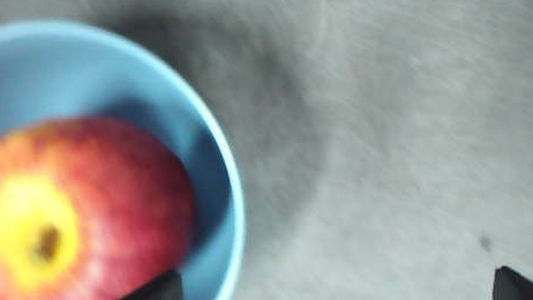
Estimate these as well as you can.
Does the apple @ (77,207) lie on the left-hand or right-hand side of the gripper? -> Left for the apple @ (77,207).
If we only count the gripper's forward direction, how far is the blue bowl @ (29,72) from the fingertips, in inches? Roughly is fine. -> The blue bowl @ (29,72): 3 in.
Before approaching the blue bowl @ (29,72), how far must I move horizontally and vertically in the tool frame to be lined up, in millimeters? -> It's 111 mm to the left and 34 mm up.
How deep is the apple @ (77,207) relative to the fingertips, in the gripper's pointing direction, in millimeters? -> Around 32 mm forward.
